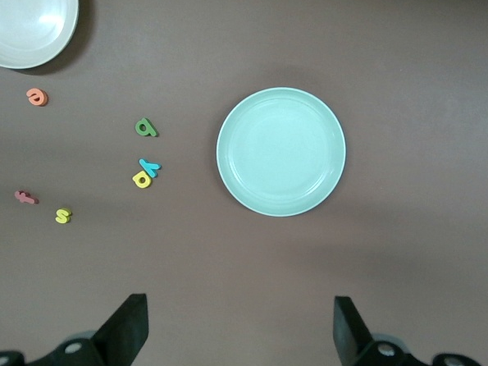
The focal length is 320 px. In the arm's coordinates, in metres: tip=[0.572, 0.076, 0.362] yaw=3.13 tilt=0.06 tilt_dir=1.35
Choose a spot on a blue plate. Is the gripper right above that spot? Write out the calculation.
Blue plate: pixel (281, 148)
Where the gripper would land: (258, 185)
Error right in the image ≈ 0.037 m
Error up in the image ≈ 0.058 m
Image right, in the arm's axes = (cos(yaw), sin(yaw)) = (cos(3.13), sin(3.13)) = (-1.000, 0.012)
Image up, in the arm's axes = (-sin(yaw), cos(yaw)) = (-0.012, -1.000)
Move = error right × image right + error up × image up = 0.037 × (-1.000, 0.012) + 0.058 × (-0.012, -1.000) = (-0.038, -0.058) m
New position = tip + move = (0.572, 0.076) + (-0.038, -0.058) = (0.534, 0.018) m
Length of the move = √((-0.038)² + (-0.058)²) = 0.069 m
Lined up (within 0.02 m)? 0.069 ≥ 0.02, so no
